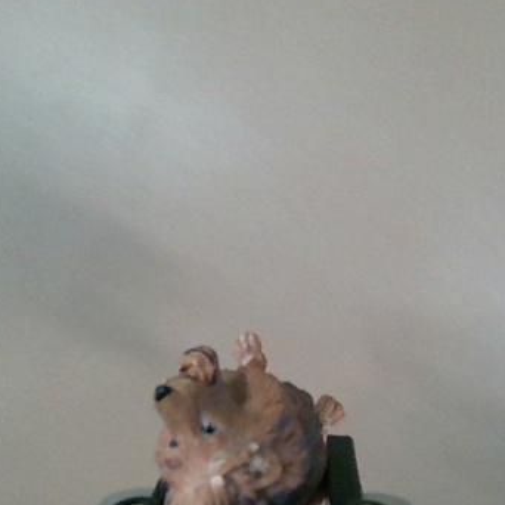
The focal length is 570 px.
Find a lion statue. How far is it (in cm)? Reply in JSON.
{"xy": [239, 462], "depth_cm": 10.2}
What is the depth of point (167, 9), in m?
0.358
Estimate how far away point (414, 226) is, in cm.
35.9
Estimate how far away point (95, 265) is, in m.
0.374
